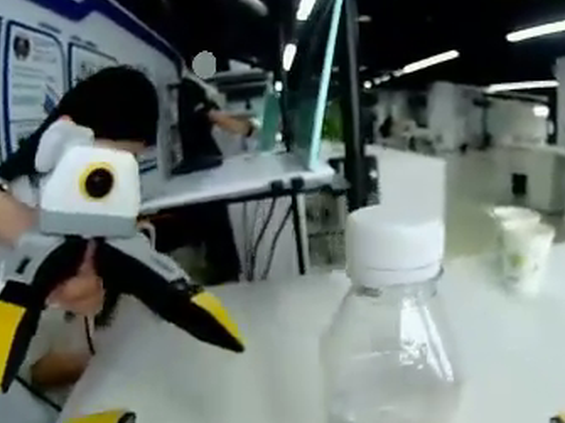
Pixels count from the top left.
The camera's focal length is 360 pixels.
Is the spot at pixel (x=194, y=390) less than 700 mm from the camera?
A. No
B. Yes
B. Yes
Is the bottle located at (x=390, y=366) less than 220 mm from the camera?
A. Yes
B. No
A. Yes
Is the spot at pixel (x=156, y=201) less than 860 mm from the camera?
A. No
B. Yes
B. Yes
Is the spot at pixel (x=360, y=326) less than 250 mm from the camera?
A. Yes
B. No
A. Yes
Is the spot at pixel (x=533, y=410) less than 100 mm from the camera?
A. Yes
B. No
B. No
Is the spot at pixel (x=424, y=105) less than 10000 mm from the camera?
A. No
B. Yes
B. Yes
